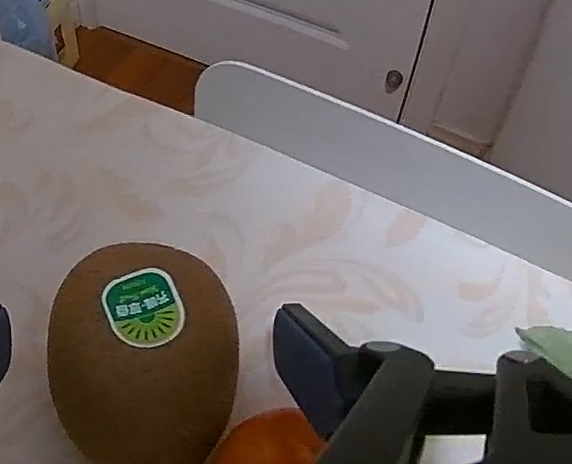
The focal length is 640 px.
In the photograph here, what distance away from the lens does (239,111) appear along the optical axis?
0.22 m

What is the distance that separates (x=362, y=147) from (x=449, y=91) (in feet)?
3.47

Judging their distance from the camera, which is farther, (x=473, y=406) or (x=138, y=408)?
(x=138, y=408)

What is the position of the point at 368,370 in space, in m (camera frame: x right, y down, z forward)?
(0.014, 0.023, 0.107)

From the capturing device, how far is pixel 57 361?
148 mm

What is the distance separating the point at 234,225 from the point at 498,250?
3.63 inches

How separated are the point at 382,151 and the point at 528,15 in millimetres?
957

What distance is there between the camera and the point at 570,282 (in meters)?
0.21

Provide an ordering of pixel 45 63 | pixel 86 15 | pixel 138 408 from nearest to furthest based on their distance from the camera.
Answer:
pixel 138 408 < pixel 45 63 < pixel 86 15

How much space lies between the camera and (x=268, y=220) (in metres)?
0.22

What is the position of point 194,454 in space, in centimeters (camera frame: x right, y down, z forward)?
(-2.0, 5.4, 14.7)

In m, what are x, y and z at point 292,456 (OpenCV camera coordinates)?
(0.003, 0.051, 0.140)

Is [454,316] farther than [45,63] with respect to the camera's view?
No

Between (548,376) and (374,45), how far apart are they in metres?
1.18

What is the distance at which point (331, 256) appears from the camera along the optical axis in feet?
0.69

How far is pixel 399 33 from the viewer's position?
1153mm

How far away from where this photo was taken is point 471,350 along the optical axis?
197mm

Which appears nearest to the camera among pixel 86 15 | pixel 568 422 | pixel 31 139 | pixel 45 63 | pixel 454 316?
pixel 568 422

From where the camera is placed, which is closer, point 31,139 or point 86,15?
point 31,139

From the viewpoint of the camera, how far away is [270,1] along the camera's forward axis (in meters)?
1.23

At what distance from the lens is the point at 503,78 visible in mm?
1128
